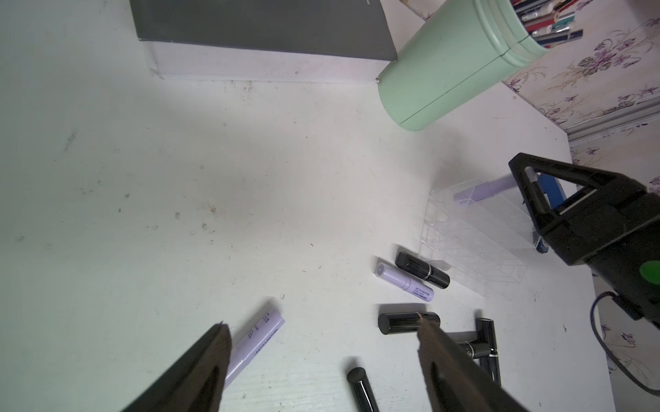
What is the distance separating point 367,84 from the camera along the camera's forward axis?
0.323 meters

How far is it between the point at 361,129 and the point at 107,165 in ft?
0.844

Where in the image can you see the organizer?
(475,246)

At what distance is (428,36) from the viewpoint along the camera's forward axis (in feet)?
0.848

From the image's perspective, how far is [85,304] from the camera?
161 mm

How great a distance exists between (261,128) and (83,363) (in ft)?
0.713

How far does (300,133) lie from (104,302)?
0.215 metres

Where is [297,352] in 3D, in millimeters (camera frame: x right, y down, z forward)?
(-27, 132, 217)

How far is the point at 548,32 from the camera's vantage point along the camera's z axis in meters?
0.193

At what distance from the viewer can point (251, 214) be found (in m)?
0.222

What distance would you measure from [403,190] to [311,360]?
0.722 ft

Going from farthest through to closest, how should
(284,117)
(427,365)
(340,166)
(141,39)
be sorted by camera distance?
(340,166)
(284,117)
(141,39)
(427,365)

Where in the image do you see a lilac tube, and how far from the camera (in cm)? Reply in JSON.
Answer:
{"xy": [256, 339], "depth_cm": 19.1}

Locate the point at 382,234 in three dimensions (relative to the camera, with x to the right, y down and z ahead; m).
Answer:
(0.070, 0.037, 0.287)

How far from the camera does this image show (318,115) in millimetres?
277

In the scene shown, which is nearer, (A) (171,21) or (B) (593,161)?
(A) (171,21)

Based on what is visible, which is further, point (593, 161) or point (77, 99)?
point (593, 161)

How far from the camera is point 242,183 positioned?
0.223m

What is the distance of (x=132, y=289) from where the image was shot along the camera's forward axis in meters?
0.173
